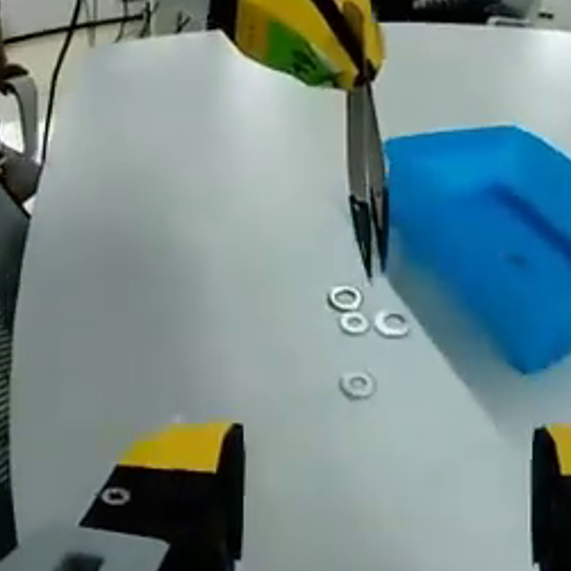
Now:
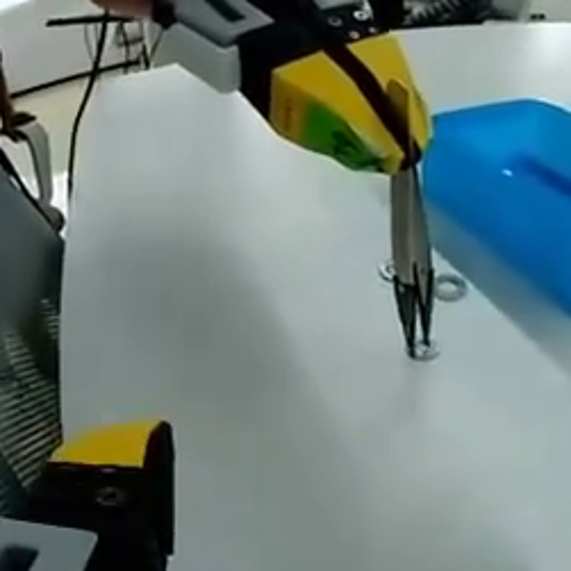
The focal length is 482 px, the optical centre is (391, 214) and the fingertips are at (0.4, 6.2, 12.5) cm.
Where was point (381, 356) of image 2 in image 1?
[314, 390]
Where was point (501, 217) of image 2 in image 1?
[461, 254]
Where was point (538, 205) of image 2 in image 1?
[500, 244]
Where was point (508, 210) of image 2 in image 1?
[469, 247]
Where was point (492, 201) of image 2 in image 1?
[454, 234]
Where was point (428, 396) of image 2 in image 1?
[358, 439]
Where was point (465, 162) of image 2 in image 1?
[430, 193]
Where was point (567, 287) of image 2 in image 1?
[515, 338]
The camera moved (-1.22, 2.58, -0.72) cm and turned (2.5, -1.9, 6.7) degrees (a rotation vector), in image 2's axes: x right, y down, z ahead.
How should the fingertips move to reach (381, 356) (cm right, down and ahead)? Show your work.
Match in image 1: (314, 390)
Lens distortion: too large to triangulate
Estimated depth ≈ 20.8 cm
Right of the camera ≈ -0.5 cm
Down from the camera ≈ 6.3 cm
Offset = (right, down, depth) − fingertips = (-0.5, 6.3, 20.8) − (0.4, 6.2, 12.5) = (-0.9, 0.1, 8.3) cm
If I closed now, would that point be between the fingertips? no
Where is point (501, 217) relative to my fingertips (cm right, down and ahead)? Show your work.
Match in image 1: (461, 254)
Lens distortion: small
Corrected for the turn = (461, 254) rotated by (-2.5, 1.9, -6.7) degrees = (483, 266)
Disparity in y = 266 − 217 = 49 px
Pixels from centre = 266 − 214 = 52 px
Depth = (focal length × move down − pixels from centre × move ahead) / disparity = (482 × 2.58 − 52 × (-0.72)) / 49 = (1243.56 − (-37.44)) / 49 = 1281 / 49 = 26.1 cm
Right of the camera = (x − centre x) × depth / focal length = (501 − 391) × 26.1 / 482 = 6.0 cm
Down from the camera = (y − centre y) × depth / focal length = (217 − 214) × 26.1 / 482 = 0.2 cm
Offset = (right, down, depth) − fingertips = (6.0, 0.2, 26.1) − (0.4, 6.2, 12.5) = (5.6, -6.0, 13.6) cm
If I closed now, would that point be between the fingertips? no
